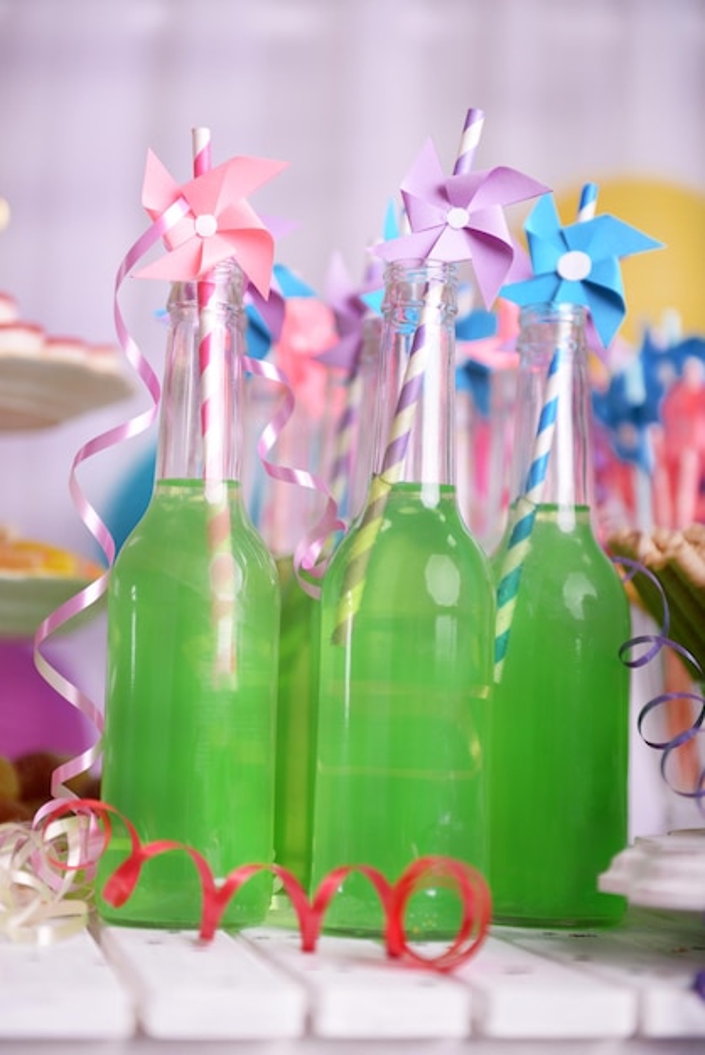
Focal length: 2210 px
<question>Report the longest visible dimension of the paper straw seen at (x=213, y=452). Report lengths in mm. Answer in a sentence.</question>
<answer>Tip to tip, the paper straw seen at (x=213, y=452) measures about 188 mm.</answer>
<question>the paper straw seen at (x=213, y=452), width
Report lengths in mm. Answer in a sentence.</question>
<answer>For the paper straw seen at (x=213, y=452), the width is 7 mm.</answer>
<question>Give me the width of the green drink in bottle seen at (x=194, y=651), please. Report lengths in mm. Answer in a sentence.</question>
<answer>The estimated width of the green drink in bottle seen at (x=194, y=651) is 56 mm.</answer>
